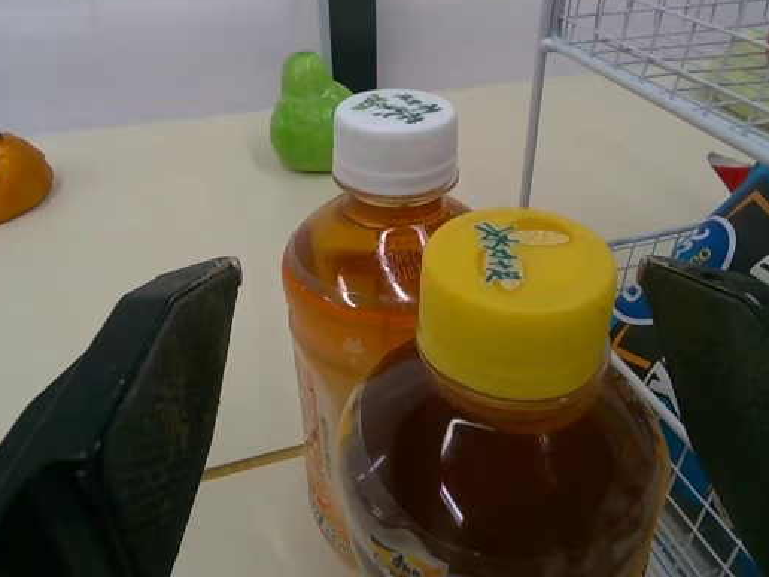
For the white cap at [395, 136], is its width over 0.06 m?
a. Yes
b. No
b.
I'd like to know which is nearer the camera: the green pear at [303, 118] or the white cap at [395, 136].
a. the white cap
b. the green pear
a.
What is the distance between the white cap at [395, 136] and the green pear at [303, 118], measured point to point?
a. 0.307 m
b. 0.111 m
c. 0.156 m
d. 0.219 m
a.
